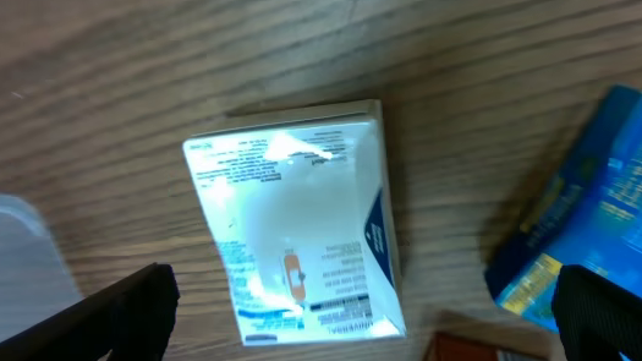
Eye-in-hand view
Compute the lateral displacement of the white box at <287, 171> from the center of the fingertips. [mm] left 29 millimetres
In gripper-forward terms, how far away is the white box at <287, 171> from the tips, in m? roughly 0.070 metres
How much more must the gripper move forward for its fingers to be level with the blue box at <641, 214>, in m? roughly 0.064 metres
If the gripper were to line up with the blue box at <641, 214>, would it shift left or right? right
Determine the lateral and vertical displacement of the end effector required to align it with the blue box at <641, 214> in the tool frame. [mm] right 116 millimetres, then down 23 millimetres
